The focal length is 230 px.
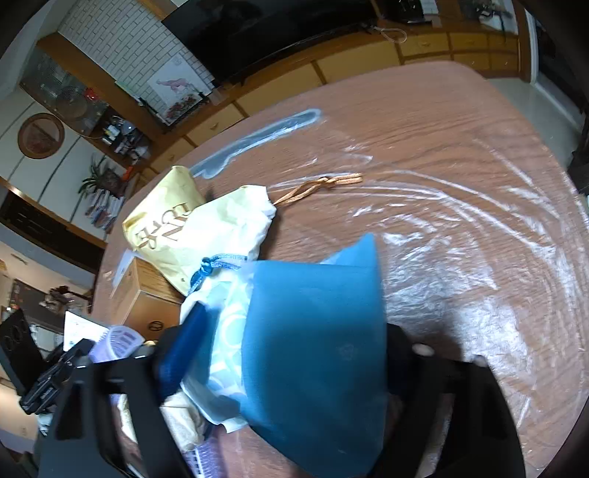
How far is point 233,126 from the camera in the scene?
29.1cm

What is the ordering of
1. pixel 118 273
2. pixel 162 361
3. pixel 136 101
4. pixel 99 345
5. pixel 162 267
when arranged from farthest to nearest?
1. pixel 136 101
2. pixel 118 273
3. pixel 162 267
4. pixel 99 345
5. pixel 162 361

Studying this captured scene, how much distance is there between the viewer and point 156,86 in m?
1.399

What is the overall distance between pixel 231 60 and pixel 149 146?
1238 mm

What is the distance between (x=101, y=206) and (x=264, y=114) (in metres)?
1.783

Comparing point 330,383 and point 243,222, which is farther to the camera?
point 243,222

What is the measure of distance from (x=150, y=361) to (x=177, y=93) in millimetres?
2198

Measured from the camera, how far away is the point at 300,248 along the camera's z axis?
0.154 metres

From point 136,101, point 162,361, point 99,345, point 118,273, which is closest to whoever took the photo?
point 162,361

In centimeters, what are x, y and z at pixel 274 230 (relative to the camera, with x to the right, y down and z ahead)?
(-1.5, -0.6, 17.2)

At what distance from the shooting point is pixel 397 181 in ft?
0.467

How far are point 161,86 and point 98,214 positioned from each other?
48.58 inches

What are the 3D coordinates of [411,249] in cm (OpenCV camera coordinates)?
(6.8, 0.5, 12.1)

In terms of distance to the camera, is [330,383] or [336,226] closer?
[330,383]

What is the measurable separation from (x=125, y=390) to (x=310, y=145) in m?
0.213

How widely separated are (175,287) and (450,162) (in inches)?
9.29

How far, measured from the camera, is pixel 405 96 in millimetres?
175

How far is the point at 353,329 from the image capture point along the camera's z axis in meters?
0.074

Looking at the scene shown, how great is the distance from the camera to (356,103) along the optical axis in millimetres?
199

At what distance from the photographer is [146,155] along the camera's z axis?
1.743m

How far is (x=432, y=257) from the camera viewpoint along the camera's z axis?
0.370ft

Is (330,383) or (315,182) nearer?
(330,383)

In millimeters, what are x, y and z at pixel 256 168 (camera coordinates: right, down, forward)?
(-37, -70, 217)
